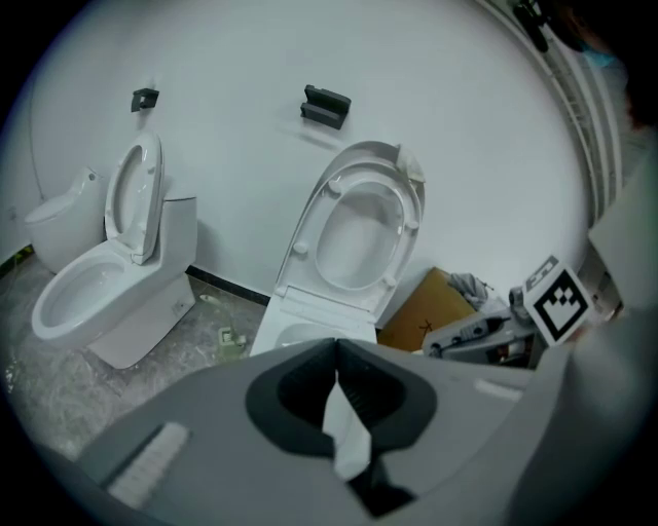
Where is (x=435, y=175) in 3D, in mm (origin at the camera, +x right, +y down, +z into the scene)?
(471, -398, 576)

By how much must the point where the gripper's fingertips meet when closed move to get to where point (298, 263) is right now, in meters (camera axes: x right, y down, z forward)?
(-0.107, -0.050, 0.349)

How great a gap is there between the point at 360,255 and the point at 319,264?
0.140 m

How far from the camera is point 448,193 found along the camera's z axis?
0.609 meters

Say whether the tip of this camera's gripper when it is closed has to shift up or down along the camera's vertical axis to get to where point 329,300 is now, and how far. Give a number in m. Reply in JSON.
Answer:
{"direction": "down", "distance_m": 0.075}

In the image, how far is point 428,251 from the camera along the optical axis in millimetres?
749

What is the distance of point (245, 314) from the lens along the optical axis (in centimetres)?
81.2

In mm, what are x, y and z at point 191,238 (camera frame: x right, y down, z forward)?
(-591, -100, 522)

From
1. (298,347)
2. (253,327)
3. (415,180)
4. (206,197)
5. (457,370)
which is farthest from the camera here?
(253,327)

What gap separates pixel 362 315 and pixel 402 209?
0.371 metres

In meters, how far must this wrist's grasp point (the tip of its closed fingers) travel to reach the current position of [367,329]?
0.452

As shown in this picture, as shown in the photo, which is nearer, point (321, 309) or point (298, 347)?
point (298, 347)

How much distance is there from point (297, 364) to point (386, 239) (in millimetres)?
478

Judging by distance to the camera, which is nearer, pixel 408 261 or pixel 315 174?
pixel 408 261

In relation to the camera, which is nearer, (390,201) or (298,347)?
(298,347)

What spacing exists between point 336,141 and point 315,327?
70.1cm

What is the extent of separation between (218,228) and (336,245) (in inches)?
25.37

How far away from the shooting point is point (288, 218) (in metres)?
0.677

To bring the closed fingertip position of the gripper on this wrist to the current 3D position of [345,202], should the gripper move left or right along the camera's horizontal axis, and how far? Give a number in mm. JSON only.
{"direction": "right", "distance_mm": 35}

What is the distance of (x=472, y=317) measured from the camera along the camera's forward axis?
16.2 centimetres

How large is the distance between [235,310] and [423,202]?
1.040 m

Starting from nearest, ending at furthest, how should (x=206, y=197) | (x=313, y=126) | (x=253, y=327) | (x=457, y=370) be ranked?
(x=457, y=370), (x=313, y=126), (x=206, y=197), (x=253, y=327)

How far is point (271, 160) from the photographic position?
562 millimetres

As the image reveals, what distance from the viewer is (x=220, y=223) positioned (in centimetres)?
68.0

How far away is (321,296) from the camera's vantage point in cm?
50.3

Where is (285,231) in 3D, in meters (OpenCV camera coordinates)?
(-0.218, -0.145, 0.704)

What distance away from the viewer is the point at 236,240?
2.376 feet
